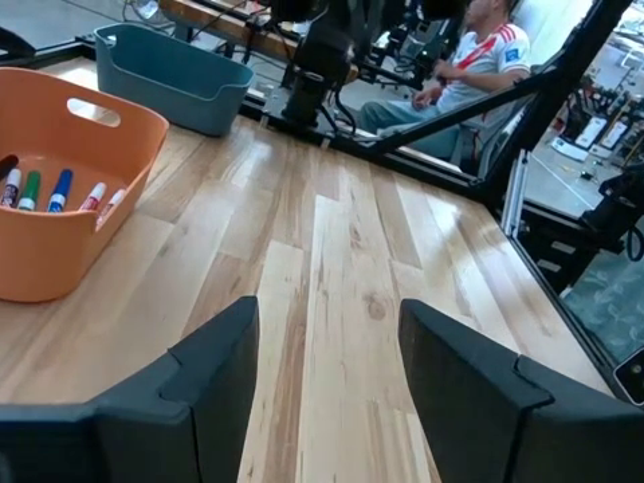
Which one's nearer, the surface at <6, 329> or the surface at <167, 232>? The surface at <6, 329>
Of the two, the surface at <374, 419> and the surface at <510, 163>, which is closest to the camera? The surface at <374, 419>
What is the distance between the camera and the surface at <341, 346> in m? Roughly 0.344 m
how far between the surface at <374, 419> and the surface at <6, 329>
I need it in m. Roughly 0.239 m
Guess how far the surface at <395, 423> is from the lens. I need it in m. Roughly 0.301 m
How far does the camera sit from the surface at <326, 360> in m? Roughly 0.327 m
